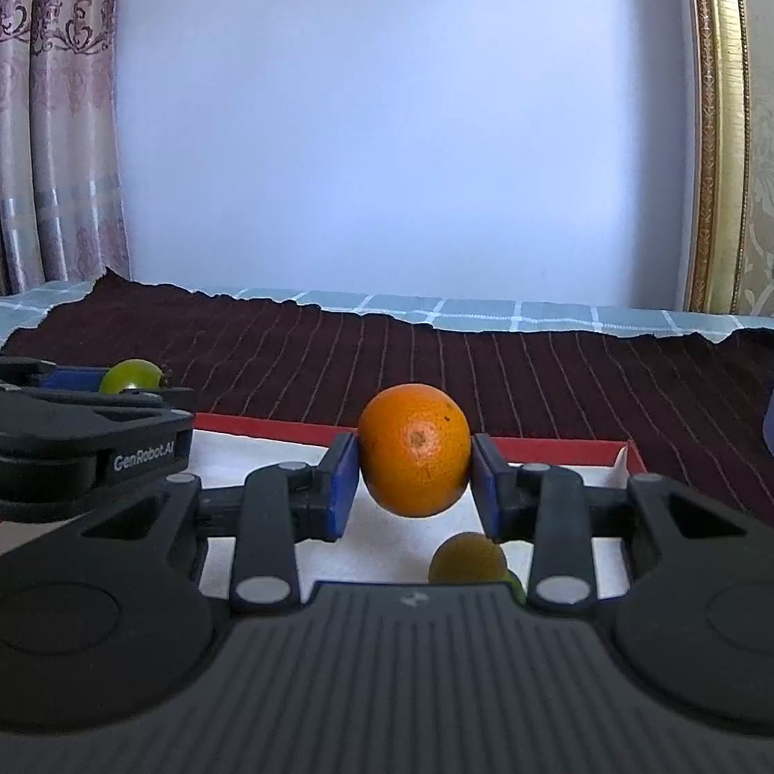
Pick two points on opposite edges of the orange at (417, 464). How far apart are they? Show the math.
True size ≈ 3.8 cm
Endpoints: (408, 383), (423, 517)
Apparent size = √((423 - 408)² + (517 - 383)²) = 135 px
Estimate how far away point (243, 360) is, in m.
0.442
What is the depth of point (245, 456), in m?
0.277
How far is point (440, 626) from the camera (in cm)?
5.1
